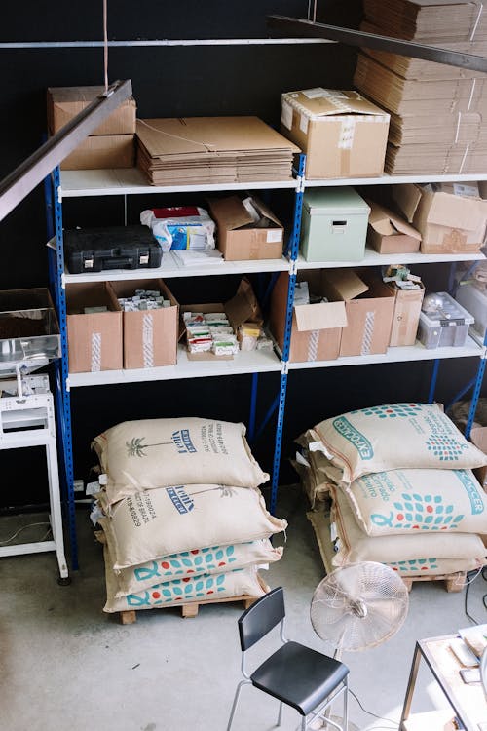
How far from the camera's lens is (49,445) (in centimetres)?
477

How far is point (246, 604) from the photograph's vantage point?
5035mm

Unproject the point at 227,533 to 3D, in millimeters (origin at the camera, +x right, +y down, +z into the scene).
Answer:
(-88, 924, 4742)

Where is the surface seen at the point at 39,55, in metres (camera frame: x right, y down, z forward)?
(-1.08, -1.64, 4.55)

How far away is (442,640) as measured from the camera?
13.6ft

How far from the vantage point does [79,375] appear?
15.8 feet

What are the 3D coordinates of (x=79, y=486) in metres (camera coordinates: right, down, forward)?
(-1.10, 0.81, 5.77)

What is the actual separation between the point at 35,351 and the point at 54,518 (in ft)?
3.42

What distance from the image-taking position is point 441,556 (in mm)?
5051

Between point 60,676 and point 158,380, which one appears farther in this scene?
point 158,380

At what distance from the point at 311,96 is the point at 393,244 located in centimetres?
96

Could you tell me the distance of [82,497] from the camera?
5.82 meters

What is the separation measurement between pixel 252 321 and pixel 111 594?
1.80m

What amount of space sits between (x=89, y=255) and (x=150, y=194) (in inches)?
30.7

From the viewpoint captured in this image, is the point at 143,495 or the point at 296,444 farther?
the point at 296,444

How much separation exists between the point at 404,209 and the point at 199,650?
2800 mm

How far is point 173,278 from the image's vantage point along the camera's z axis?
17.6 ft

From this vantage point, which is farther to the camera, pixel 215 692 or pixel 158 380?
pixel 158 380

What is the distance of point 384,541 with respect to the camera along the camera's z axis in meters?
4.98

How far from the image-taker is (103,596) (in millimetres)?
5078

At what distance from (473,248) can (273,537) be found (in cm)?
222
